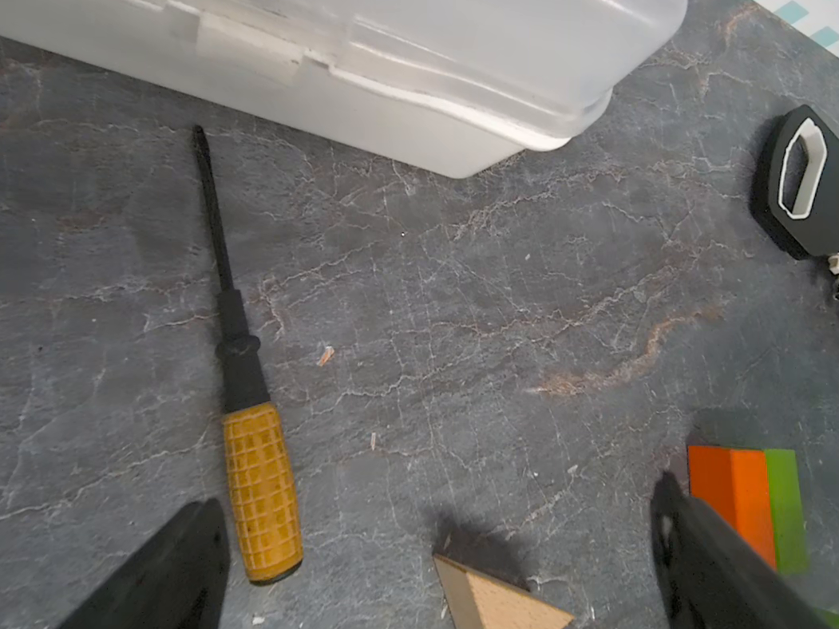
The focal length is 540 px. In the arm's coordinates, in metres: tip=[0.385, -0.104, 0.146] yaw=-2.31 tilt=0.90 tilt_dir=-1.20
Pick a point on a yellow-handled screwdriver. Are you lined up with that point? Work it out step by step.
Yellow-handled screwdriver: at (253, 481)
Where the gripper would land if lowered straight down: (280, 481)
Error right in the picture ≈ -0.009 m
Error up in the picture ≈ 0.000 m
Picture right, in the arm's axes = (cos(yaw), sin(yaw)) = (cos(-2.31), sin(-2.31)) = (-0.674, -0.739)
Picture up, in the arm's axes = (-sin(yaw), cos(yaw)) = (0.739, -0.674)
Move = error right * picture right + error up * picture up = -0.009 * (-0.674, -0.739) + 0.000 * (0.739, -0.674) = (0.006, 0.007) m
New position = tip + move = (0.385, -0.104) + (0.006, 0.007) = (0.391, -0.097) m
Distance to move = sqrt(0.006^2 + 0.007^2) = 0.009 m
Lined up (within 0.02 m)? 0.009 < 0.02, so yes
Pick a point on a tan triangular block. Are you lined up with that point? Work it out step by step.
Tan triangular block: at (497, 606)
Where the gripper would land if lowered straight down: (280, 481)
Error right in the picture ≈ 0.086 m
Error up in the picture ≈ -0.046 m
Picture right, in the arm's axes = (cos(yaw), sin(yaw)) = (cos(-2.31), sin(-2.31)) = (-0.674, -0.739)
Picture up, in the arm's axes = (-sin(yaw), cos(yaw)) = (0.739, -0.674)
Move = error right * picture right + error up * picture up = 0.086 * (-0.674, -0.739) + (-0.046) * (0.739, -0.674) = (-0.092, -0.033) m
New position = tip + move = (0.385, -0.104) + (-0.092, -0.033) = (0.293, -0.137) m
Distance to move = sqrt((-0.092)^2 + (-0.033)^2) = 0.098 m
Lined up (within 0.02 m)? 0.098 >= 0.02, so no
